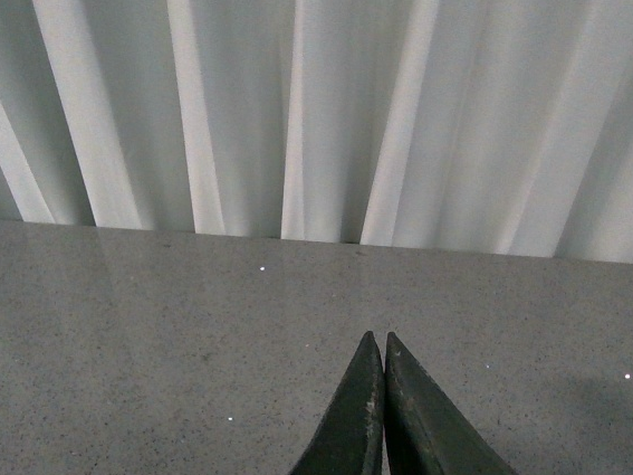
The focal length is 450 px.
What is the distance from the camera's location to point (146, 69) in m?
0.580

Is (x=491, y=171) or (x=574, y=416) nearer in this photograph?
(x=574, y=416)

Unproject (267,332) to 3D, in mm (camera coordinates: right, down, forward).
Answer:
(-55, 107, 500)

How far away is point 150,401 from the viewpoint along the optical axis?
0.415 metres

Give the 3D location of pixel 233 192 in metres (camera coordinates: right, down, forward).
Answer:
(-0.116, -0.063, 0.637)

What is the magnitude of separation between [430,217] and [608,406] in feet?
1.056

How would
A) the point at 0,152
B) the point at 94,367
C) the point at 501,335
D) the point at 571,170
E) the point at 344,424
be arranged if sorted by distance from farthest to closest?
the point at 0,152, the point at 571,170, the point at 501,335, the point at 94,367, the point at 344,424

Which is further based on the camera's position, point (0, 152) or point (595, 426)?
point (0, 152)

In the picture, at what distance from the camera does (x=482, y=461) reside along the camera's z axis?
0.061 m

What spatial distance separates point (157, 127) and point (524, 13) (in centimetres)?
47.7

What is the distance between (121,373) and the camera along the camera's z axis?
44.6 centimetres

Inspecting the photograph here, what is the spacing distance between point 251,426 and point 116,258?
14.10 inches

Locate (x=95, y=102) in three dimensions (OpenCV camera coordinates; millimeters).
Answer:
(-282, -172, 582)

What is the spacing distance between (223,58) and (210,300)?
0.291m

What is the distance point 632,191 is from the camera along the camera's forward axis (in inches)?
22.91

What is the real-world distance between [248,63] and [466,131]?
0.290m

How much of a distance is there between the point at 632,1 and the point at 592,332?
364mm

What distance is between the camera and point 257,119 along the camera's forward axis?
60.3 centimetres

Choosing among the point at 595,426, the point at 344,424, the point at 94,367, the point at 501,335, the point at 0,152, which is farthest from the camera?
the point at 0,152

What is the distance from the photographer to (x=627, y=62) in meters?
0.504

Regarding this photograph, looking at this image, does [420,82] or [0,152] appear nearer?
[420,82]

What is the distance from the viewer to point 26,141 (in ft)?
2.096

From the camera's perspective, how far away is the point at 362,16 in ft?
1.677
